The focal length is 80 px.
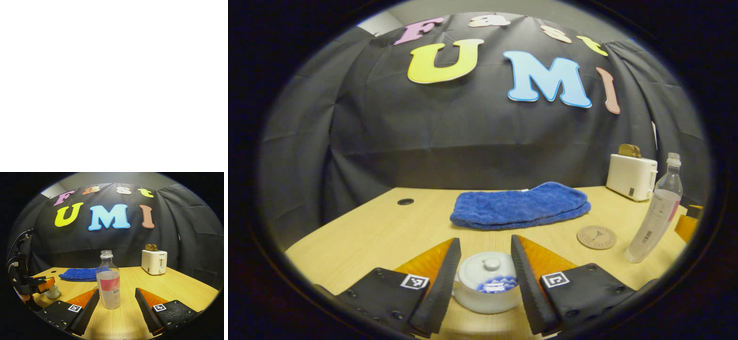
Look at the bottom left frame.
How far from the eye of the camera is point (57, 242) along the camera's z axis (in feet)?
1.932

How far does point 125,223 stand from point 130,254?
306 mm

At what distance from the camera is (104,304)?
0.166 meters

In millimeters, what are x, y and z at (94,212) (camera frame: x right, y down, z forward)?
(-168, -449, 563)

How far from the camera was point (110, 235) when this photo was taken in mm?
593

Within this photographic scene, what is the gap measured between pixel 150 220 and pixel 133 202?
290 millimetres

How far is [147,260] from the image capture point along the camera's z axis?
1.445ft

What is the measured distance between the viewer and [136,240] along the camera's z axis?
59.3 centimetres

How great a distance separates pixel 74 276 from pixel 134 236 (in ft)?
1.809

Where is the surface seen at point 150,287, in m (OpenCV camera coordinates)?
(0.166, 0.155, 0.266)

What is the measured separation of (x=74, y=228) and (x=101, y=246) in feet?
1.071

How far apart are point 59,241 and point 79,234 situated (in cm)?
23.0

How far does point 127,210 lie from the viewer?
558 millimetres

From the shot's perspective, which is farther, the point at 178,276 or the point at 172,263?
the point at 172,263

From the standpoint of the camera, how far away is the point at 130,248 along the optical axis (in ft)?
1.988

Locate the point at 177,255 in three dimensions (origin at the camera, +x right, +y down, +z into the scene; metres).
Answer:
(0.685, -0.008, 0.562)

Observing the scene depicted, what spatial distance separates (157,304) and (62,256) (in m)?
0.783

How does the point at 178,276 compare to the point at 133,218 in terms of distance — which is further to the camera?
the point at 133,218

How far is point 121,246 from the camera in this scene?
1.987ft

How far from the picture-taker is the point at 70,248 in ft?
2.003
